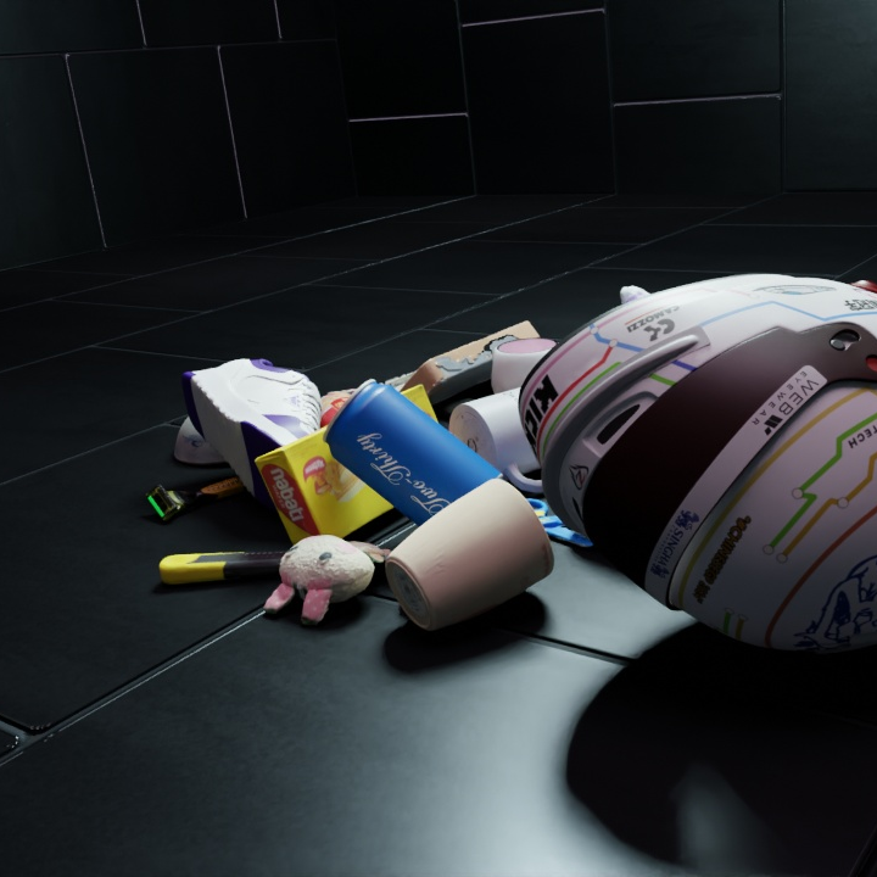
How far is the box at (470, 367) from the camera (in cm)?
140.9
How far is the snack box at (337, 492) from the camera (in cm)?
102.2
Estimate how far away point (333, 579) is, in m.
0.852
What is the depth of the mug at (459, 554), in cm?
83.9
